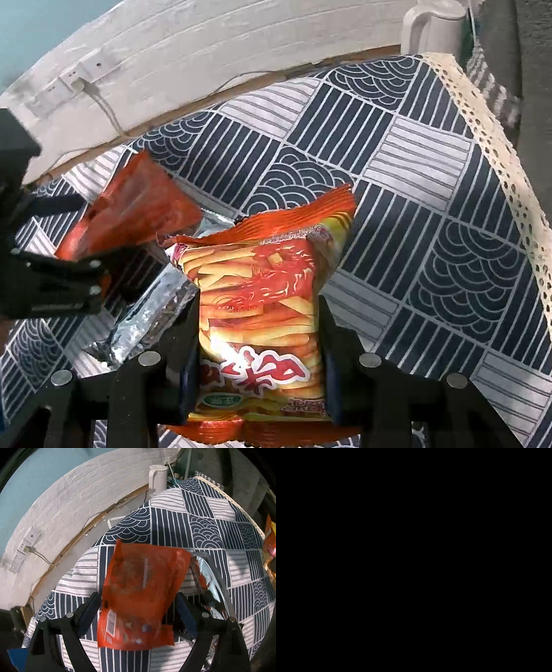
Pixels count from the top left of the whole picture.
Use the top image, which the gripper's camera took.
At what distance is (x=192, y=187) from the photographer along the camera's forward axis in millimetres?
265

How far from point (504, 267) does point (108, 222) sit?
324mm

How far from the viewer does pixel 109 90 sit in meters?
0.70

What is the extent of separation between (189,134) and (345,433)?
0.883 ft

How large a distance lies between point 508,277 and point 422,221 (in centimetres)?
8.0

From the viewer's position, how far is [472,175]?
7.68 inches

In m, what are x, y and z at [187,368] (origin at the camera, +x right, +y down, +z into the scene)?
(-0.024, 0.040, 0.073)

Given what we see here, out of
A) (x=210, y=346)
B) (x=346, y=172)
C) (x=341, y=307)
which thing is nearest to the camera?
(x=210, y=346)

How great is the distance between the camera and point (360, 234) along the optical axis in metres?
0.22

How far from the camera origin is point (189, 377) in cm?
7.2

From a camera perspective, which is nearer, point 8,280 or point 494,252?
point 8,280

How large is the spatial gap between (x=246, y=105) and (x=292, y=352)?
0.792 ft

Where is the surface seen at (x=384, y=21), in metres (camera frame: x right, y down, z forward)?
(0.303, -0.548, 0.641)

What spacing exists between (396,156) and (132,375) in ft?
0.76

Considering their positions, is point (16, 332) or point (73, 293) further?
point (16, 332)

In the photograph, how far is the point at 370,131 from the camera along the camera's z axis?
0.795ft

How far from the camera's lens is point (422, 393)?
6.6cm

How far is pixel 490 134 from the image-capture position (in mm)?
195

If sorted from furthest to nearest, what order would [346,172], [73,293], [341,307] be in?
[346,172] → [341,307] → [73,293]

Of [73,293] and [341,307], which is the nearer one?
[73,293]

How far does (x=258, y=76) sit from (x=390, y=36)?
405 mm

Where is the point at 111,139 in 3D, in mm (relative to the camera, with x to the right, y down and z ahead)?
(-548, -288, 871)

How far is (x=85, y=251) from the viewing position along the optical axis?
0.23 metres
